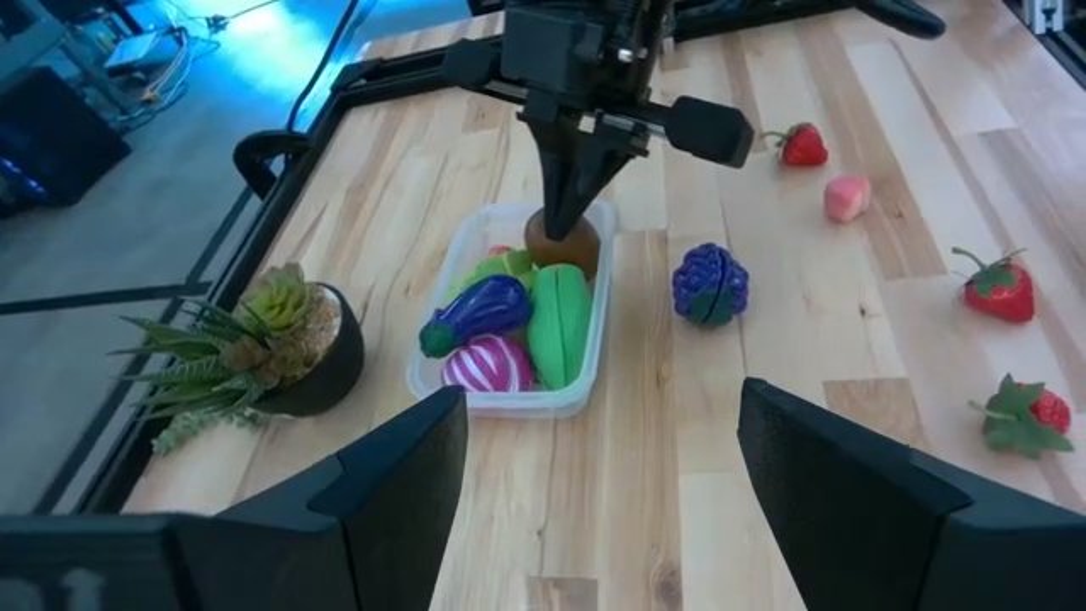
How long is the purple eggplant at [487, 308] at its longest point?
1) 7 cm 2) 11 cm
1
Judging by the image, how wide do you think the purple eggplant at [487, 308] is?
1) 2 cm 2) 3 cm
2
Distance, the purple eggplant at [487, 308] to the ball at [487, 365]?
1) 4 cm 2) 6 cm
1
